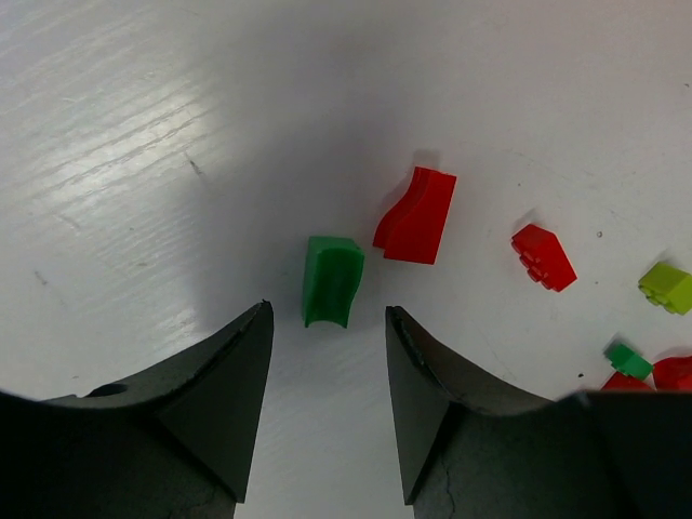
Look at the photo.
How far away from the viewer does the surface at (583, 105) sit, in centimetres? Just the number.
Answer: 15.8
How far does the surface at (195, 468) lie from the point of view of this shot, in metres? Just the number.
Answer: 0.075
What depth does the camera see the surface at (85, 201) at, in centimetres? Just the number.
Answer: 13.5
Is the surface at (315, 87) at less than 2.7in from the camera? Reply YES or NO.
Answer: NO.
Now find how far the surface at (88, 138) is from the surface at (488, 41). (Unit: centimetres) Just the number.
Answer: 13.4
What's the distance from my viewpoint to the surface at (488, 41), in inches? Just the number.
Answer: 5.7
